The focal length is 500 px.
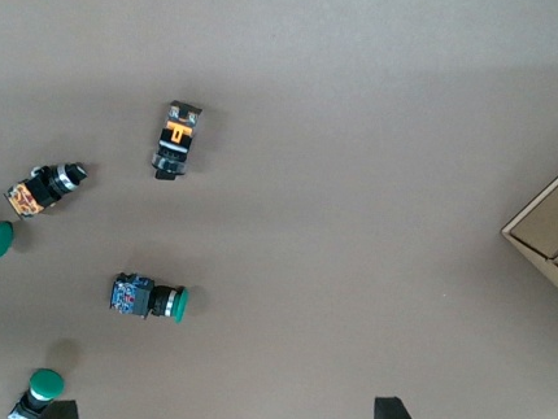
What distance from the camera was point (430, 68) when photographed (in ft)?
1.640

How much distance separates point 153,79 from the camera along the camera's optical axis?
0.489 meters

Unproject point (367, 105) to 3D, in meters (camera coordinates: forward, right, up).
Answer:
(0.507, 0.088, 0.103)

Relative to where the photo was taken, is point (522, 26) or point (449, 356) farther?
point (449, 356)

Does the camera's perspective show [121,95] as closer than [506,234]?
Yes

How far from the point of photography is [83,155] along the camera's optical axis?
0.506m

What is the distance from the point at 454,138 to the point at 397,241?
4.84 inches

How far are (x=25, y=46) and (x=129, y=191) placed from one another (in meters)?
0.169

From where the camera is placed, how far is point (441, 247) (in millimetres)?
555

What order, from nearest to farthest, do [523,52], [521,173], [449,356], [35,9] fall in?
[35,9], [523,52], [521,173], [449,356]

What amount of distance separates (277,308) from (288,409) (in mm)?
140

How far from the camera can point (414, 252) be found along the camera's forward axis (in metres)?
0.555

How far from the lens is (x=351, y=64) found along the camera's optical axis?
49.5 cm

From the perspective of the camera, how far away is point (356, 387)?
60.3 cm

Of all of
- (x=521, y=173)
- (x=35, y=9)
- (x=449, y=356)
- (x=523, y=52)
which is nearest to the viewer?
(x=35, y=9)

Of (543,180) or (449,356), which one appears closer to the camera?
(543,180)

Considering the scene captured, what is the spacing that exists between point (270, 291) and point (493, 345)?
0.899 ft

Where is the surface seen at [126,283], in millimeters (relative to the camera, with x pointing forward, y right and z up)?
(522, -161, -78)

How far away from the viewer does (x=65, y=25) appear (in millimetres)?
470

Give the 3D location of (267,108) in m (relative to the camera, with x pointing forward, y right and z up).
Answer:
(0.503, -0.011, 0.100)

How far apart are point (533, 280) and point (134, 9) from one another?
1.680ft

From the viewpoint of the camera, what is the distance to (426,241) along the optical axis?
552 millimetres

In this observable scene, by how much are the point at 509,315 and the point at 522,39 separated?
302 millimetres
